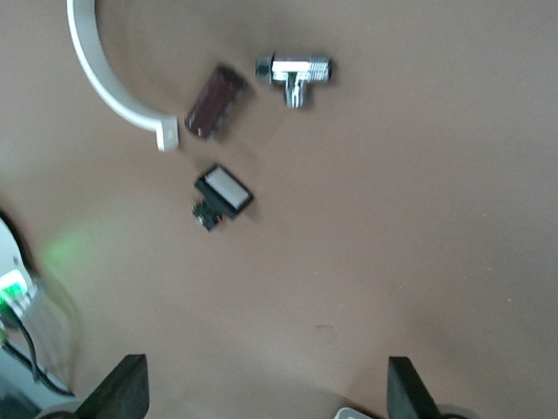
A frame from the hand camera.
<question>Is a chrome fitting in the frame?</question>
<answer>yes</answer>
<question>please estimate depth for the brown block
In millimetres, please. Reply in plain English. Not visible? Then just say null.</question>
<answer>Roughly 347 mm.</answer>
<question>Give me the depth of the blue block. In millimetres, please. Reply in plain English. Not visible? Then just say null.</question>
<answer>null</answer>
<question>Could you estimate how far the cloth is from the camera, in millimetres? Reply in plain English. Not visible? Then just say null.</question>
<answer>null</answer>
